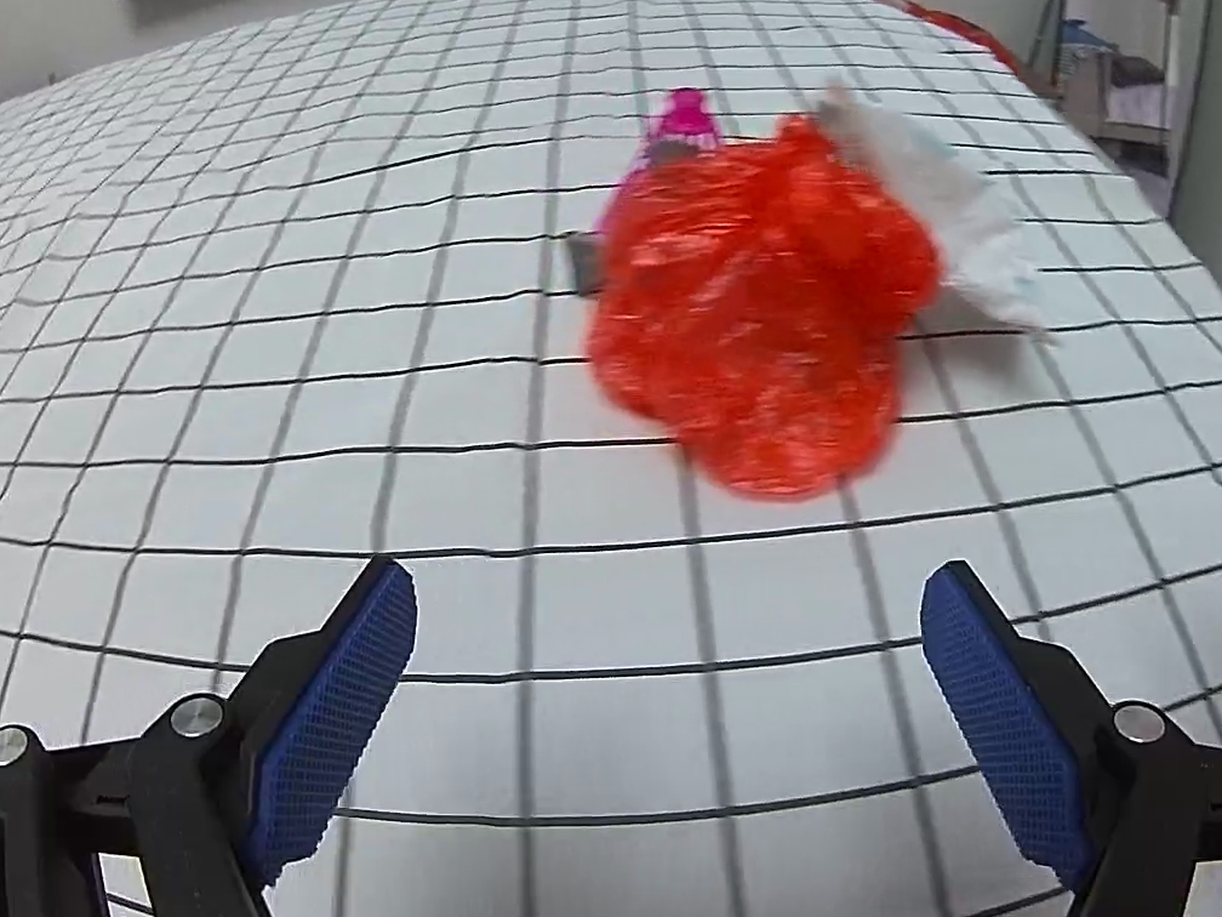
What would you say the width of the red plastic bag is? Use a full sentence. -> The true width of the red plastic bag is 11cm.
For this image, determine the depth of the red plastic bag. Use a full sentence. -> From where the picture was taken, the red plastic bag is about 21cm away.
